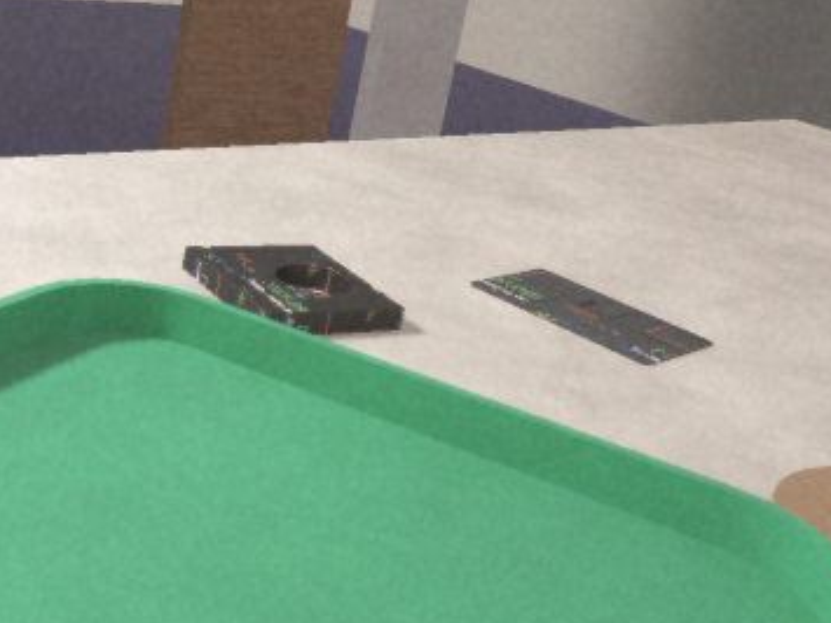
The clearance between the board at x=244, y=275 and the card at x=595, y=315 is 6.2 cm.
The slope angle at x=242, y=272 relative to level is 1 deg.
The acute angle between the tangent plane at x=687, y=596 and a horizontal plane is 0 deg.
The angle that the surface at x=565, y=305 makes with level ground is 0 deg.
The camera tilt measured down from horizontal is 19 deg.
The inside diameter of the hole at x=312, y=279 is 2.8 cm.
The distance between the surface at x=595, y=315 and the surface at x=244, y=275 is 15.0 cm.
